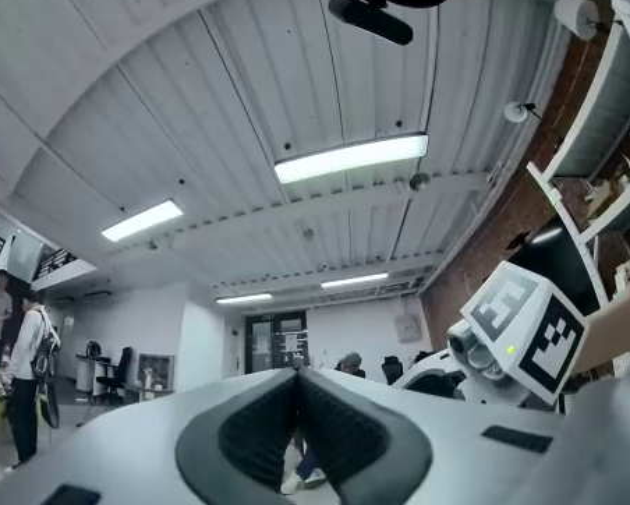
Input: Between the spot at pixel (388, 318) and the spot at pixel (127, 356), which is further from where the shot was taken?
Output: the spot at pixel (388, 318)
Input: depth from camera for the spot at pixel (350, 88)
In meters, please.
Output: 1.46 meters
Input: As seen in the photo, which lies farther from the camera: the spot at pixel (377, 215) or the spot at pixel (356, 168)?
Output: the spot at pixel (377, 215)
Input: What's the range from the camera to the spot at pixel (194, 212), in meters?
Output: 2.42 meters
